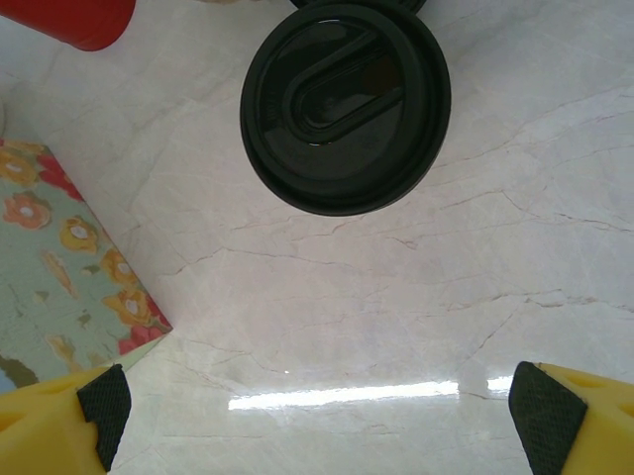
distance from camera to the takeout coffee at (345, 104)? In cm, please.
Around 14.9 cm.

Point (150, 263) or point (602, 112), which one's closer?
Point (602, 112).

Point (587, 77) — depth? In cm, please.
Around 22.2 cm.

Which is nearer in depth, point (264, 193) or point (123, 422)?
Point (123, 422).

